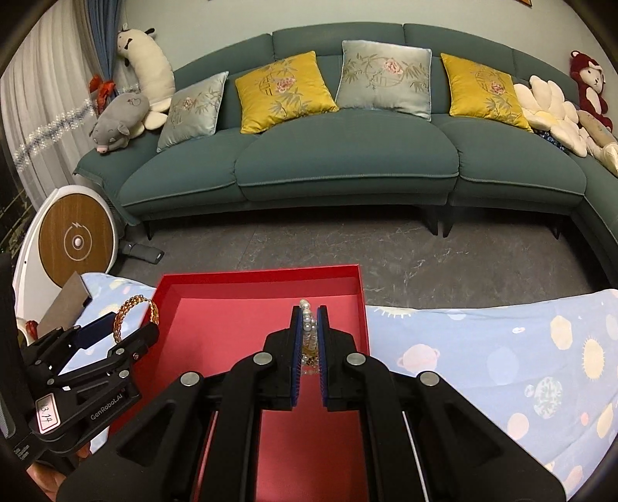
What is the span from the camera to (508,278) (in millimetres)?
622

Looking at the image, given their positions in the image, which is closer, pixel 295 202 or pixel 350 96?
pixel 295 202

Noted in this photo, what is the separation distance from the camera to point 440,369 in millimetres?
178

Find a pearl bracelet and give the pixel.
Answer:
[307,309]

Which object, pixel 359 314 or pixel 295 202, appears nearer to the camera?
pixel 359 314

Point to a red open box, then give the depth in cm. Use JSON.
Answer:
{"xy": [170, 294], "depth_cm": 26.8}

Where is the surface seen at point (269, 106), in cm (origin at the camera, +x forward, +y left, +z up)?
(85.8, 16.5, 60.5)

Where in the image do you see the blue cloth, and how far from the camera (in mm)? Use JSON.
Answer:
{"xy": [502, 348], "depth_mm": 170}

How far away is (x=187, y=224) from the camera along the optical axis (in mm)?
1183

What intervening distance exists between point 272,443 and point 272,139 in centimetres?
82.5

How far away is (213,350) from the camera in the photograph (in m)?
0.231

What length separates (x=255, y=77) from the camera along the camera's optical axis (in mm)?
875

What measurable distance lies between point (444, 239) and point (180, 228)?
1.280 m

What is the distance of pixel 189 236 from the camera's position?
3.598 ft

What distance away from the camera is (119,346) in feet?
0.372

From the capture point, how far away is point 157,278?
91.4 cm

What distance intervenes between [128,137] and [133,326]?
3.696 feet

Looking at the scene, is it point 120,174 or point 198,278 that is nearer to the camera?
point 198,278

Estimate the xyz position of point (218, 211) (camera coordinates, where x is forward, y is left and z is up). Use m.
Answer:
(0.875, 0.354, 0.151)

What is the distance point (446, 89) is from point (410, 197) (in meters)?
0.654
